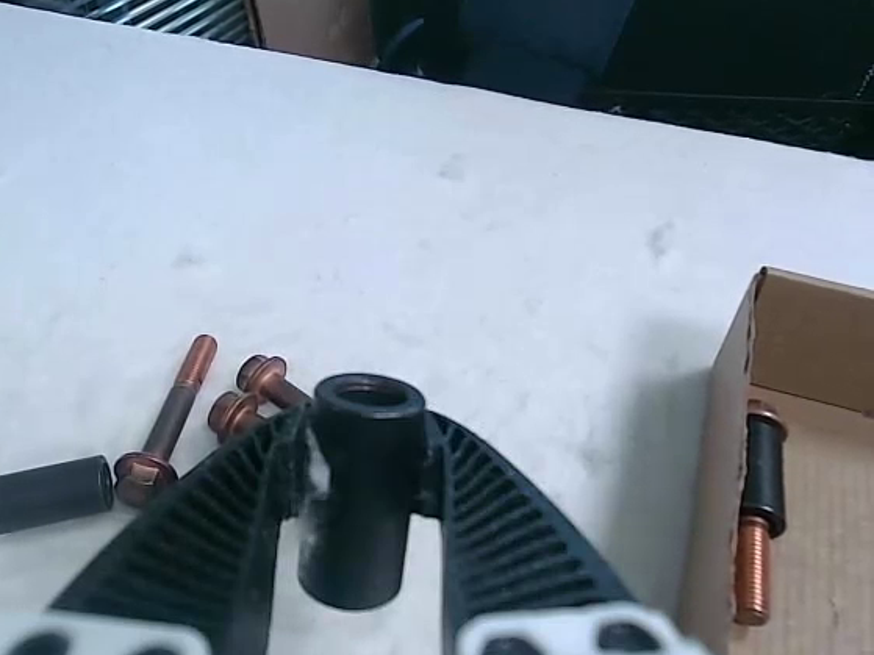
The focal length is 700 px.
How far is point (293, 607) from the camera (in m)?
0.202
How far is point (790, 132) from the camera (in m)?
0.687
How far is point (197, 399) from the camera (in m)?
0.259
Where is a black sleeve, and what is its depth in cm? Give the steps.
Location: (360, 507)
Endpoints: (356, 609), (374, 375)
Size in the image = √((374 − 356)² + (609 − 375)²) = 235 px
True size ≈ 4.4 cm
Depth = focal length × true size ÷ size in the image = 700 × 4.4 ÷ 235 = 13.1 cm
